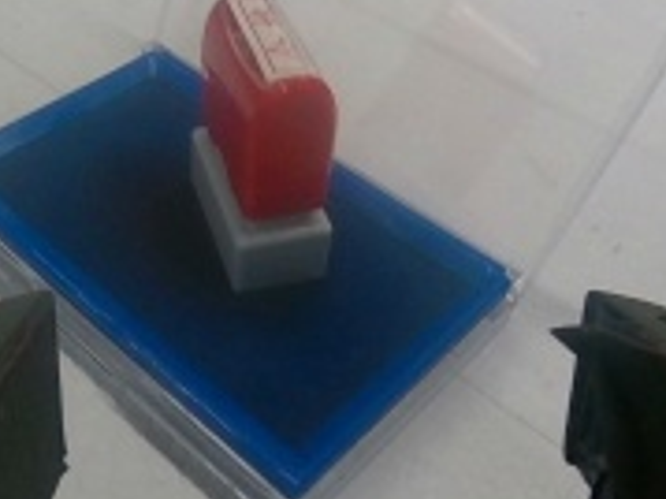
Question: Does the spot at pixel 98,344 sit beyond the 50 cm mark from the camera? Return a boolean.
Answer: False

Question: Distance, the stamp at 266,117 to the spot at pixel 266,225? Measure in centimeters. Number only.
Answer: 2.9

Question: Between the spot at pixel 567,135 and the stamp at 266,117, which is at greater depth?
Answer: spot at pixel 567,135

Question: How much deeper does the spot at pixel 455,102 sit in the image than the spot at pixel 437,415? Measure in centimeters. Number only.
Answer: 3.7

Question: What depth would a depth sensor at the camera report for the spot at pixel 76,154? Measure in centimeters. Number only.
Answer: 21.8

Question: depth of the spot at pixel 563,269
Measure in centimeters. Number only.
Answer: 23.4

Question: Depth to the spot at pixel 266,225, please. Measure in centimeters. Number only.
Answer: 18.6

